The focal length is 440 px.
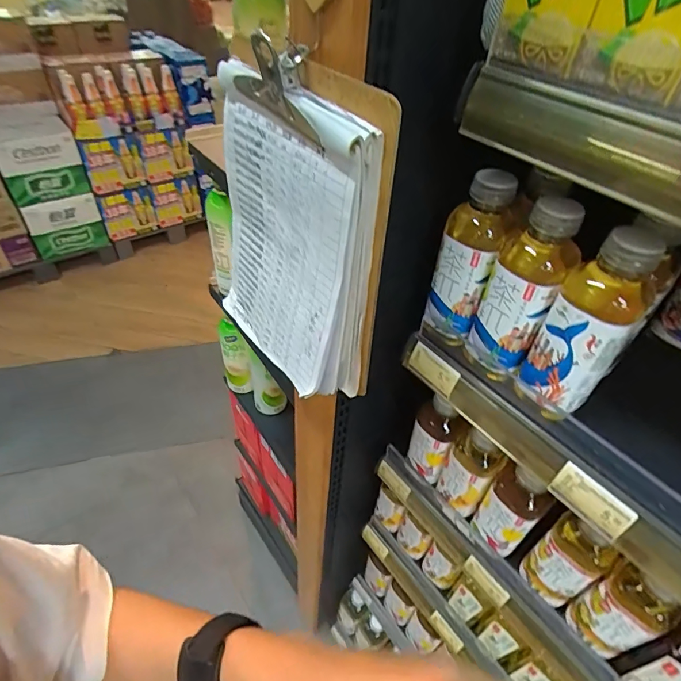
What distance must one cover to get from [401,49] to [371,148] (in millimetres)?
101

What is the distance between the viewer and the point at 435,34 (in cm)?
34.7

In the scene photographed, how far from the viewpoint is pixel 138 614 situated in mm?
345

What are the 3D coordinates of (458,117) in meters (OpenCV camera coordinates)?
(0.094, -0.177, 0.347)

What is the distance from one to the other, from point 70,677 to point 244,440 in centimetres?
96.1

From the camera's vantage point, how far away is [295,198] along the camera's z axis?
375 mm

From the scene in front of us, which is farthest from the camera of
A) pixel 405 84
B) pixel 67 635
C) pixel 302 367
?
pixel 302 367

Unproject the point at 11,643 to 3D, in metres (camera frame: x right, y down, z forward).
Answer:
(-0.193, 0.177, 0.256)

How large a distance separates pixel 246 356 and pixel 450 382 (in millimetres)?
642

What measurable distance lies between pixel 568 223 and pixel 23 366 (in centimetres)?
246.7

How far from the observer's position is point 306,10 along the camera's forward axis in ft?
1.083

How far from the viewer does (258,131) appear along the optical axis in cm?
39.1

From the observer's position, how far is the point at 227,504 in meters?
1.884

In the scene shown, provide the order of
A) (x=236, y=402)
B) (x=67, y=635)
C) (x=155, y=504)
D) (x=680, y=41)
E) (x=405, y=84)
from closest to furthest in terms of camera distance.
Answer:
(x=680, y=41) < (x=67, y=635) < (x=405, y=84) < (x=236, y=402) < (x=155, y=504)

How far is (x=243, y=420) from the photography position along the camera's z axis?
47.27 inches

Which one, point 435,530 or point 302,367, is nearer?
point 302,367

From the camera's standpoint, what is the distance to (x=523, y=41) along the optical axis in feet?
1.004

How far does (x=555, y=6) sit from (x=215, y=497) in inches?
76.92

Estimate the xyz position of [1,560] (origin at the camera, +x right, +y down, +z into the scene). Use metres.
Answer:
(-0.211, 0.137, 0.273)

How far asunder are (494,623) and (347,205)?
26.14 inches

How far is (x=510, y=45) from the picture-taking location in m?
0.315

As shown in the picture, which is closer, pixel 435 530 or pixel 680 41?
pixel 680 41

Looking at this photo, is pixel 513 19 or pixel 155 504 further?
pixel 155 504
